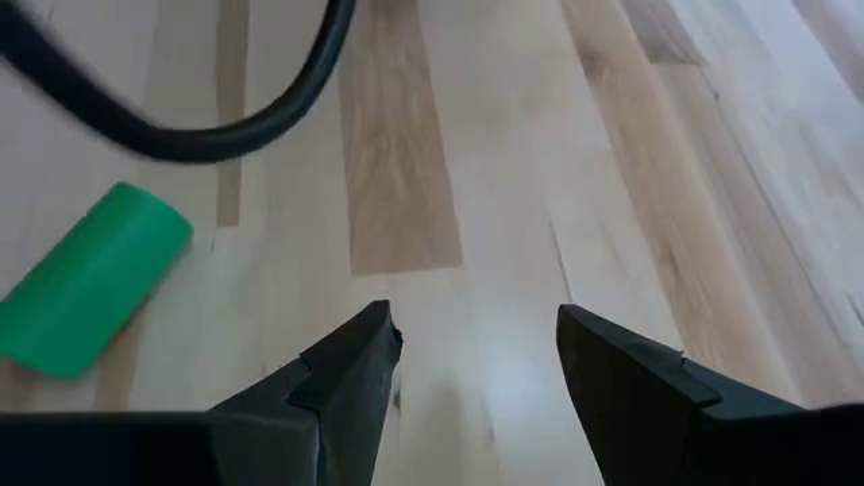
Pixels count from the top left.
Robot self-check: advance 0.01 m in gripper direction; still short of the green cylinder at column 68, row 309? yes
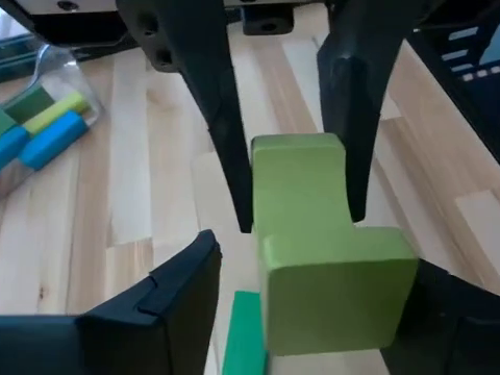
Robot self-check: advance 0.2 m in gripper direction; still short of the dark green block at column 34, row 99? yes
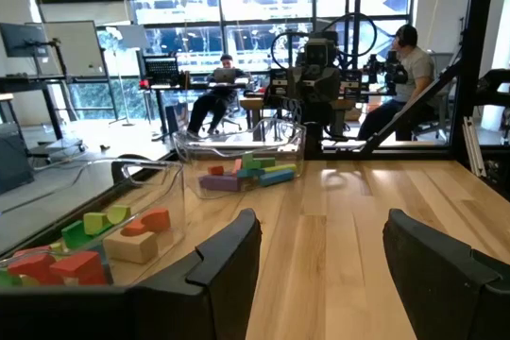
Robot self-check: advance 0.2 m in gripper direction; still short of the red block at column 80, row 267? no
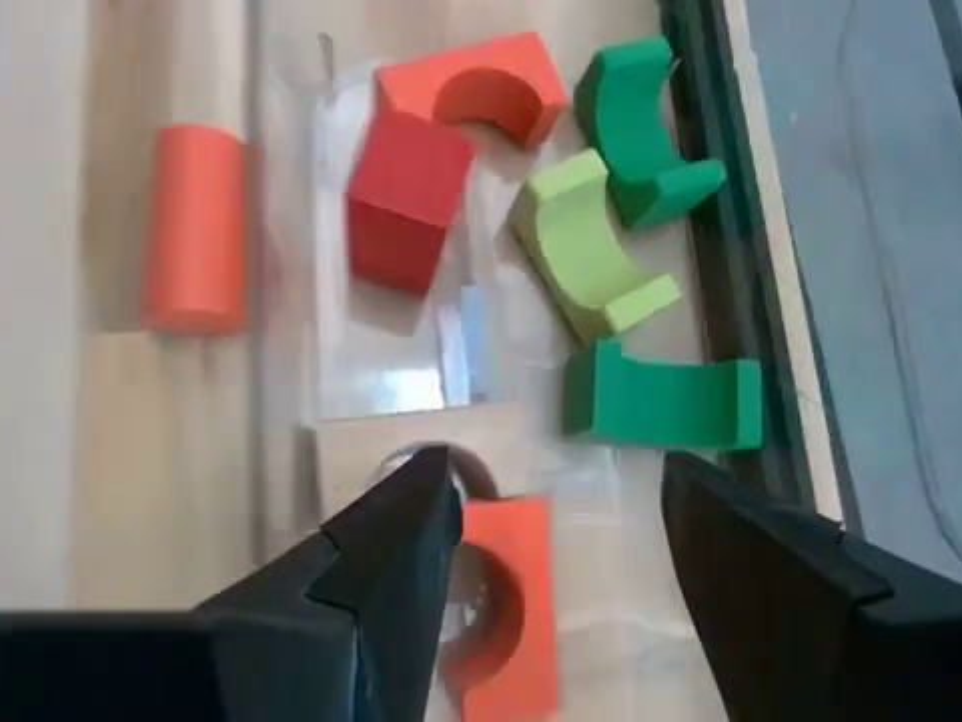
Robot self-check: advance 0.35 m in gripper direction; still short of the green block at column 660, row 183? no
